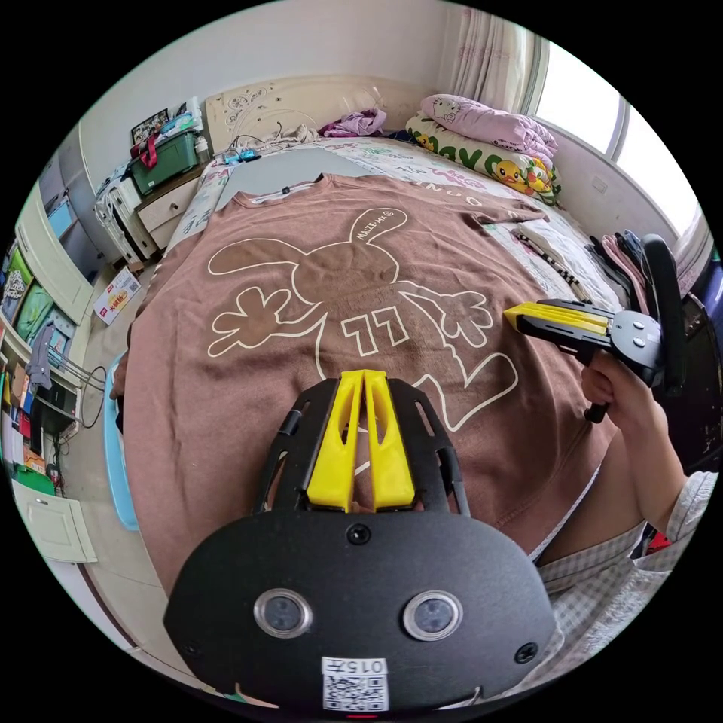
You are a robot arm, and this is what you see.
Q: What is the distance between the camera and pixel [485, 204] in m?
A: 0.373 m from the camera.
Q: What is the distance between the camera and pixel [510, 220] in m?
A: 0.351 m from the camera.
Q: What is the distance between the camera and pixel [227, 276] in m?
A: 0.226 m from the camera.
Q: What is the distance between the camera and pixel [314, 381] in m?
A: 0.167 m from the camera.
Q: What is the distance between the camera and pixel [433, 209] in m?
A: 0.320 m from the camera.
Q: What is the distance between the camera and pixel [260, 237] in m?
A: 0.262 m from the camera.
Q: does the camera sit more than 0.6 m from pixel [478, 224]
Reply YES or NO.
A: NO.
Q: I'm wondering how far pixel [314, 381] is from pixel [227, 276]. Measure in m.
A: About 0.198 m.
